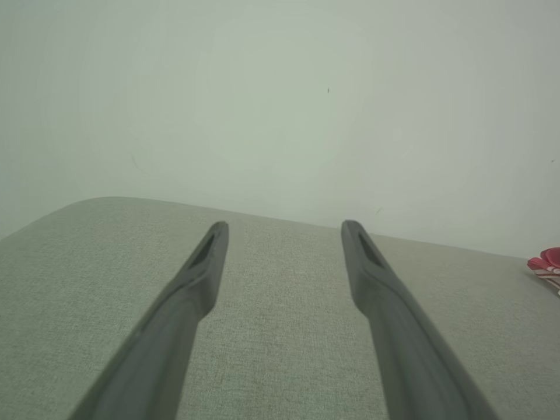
Is the spot at pixel (x=43, y=157) more distant from the camera than 40 cm?
yep
Is the spot at pixel (x=548, y=318) more distant from the camera than 20 cm?
yep
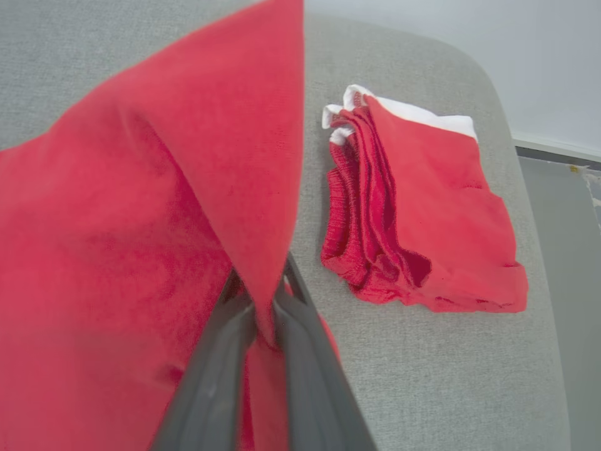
Is the spot at pixel (x=424, y=352) more distant from the camera than 50 cm?
nope
Is the spot at pixel (x=499, y=339) more distant from the camera than 50 cm?
nope
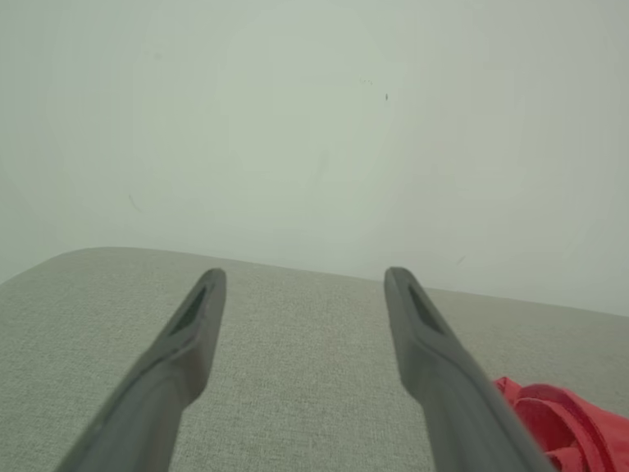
Is the spot at pixel (x=239, y=30) more distant from the camera than 100 cm?
nope
Is the spot at pixel (x=503, y=208) more distant from the camera than 53 cm?
yep
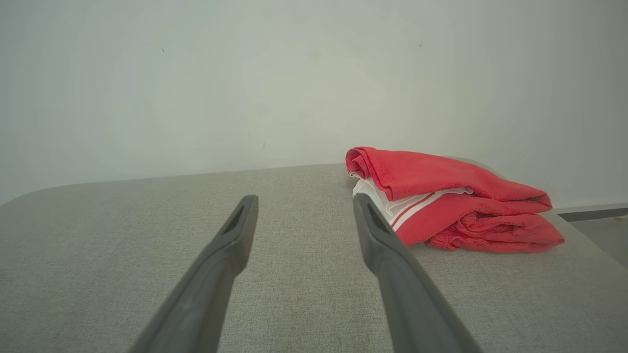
Is the spot at pixel (x=576, y=48) more distant from the camera than 20 cm?
yep
Is the spot at pixel (x=57, y=194) more distant from the camera than 100 cm?
nope
